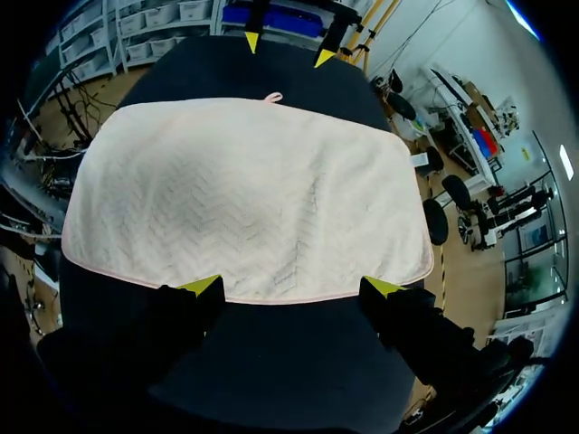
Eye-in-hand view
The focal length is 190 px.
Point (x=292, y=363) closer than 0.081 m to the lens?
nope

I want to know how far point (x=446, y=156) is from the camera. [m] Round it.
Maybe 1.93 m.

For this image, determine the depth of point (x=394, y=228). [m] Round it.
Its depth is about 0.31 m.

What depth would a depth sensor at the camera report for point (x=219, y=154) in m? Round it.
Its depth is about 0.27 m.

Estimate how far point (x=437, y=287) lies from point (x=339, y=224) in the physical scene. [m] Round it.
Estimated: 1.57 m.

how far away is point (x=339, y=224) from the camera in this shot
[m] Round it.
0.28 m.

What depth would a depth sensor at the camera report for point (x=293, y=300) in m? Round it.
Estimated at 0.23 m.

